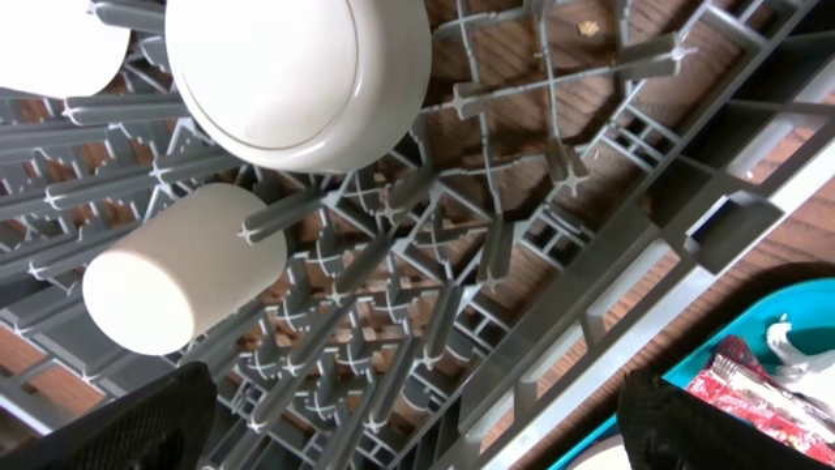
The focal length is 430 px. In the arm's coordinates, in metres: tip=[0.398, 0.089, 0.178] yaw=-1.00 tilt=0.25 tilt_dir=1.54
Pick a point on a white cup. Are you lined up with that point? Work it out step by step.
White cup: pixel (176, 266)
Going straight down, the gripper lands at: (477, 209)
Offset right in the picture: about -0.132 m
Offset up in the picture: about -0.014 m
Picture right, in the arm's axes = (cos(yaw), sin(yaw)) = (cos(-1.00), sin(-1.00)) = (0.540, -0.841)
Picture up, in the arm's axes = (-sin(yaw), cos(yaw)) = (0.841, 0.540)
Move = offset right * picture right + offset up * picture up = -0.132 * (0.540, -0.841) + (-0.014) * (0.841, 0.540) = (-0.083, 0.103) m
New position = tip + move = (0.398, 0.089) + (-0.083, 0.103) = (0.315, 0.192) m
Length of the move = sqrt((-0.083)^2 + 0.103^2) = 0.132 m
Lined up (within 0.02 m)? 0.132 >= 0.02, so no
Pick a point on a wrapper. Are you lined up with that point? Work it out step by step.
Wrapper: pixel (750, 393)
Going straight down, the gripper lands at: (477, 209)
Offset right in the picture: about 0.159 m
Offset up in the picture: about -0.091 m
Picture right, in the arm's axes = (cos(yaw), sin(yaw)) = (cos(-1.00), sin(-1.00)) = (0.540, -0.841)
Picture up, in the arm's axes = (-sin(yaw), cos(yaw)) = (0.841, 0.540)
Move = offset right * picture right + offset up * picture up = 0.159 * (0.540, -0.841) + (-0.091) * (0.841, 0.540) = (0.009, -0.183) m
New position = tip + move = (0.398, 0.089) + (0.009, -0.183) = (0.407, -0.094) m
Length of the move = sqrt(0.009^2 + (-0.183)^2) = 0.183 m
Lined up (within 0.02 m)? 0.183 >= 0.02, so no
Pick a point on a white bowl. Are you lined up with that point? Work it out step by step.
White bowl: pixel (302, 78)
Going straight down, the gripper lands at: (477, 209)
Offset right in the picture: about -0.066 m
Offset up in the picture: about 0.069 m
Picture right, in the arm's axes = (cos(yaw), sin(yaw)) = (cos(-1.00), sin(-1.00)) = (0.540, -0.841)
Picture up, in the arm's axes = (-sin(yaw), cos(yaw)) = (0.841, 0.540)
Move = offset right * picture right + offset up * picture up = -0.066 * (0.540, -0.841) + 0.069 * (0.841, 0.540) = (0.022, 0.093) m
New position = tip + move = (0.398, 0.089) + (0.022, 0.093) = (0.420, 0.182) m
Length of the move = sqrt(0.022^2 + 0.093^2) = 0.096 m
Lined up (within 0.02 m)? 0.096 >= 0.02, so no
